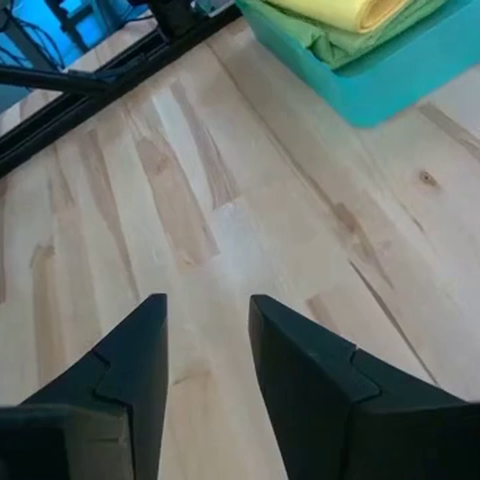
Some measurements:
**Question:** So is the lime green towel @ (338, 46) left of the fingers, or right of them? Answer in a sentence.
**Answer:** Horizontally, the lime green towel @ (338, 46) is offset from the gripper to the right.

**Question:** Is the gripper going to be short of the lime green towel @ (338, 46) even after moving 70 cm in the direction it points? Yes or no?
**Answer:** no

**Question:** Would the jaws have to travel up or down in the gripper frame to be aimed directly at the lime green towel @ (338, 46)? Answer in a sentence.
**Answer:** For pointing at the lime green towel @ (338, 46), the required vertical shift in the tool frame is up.

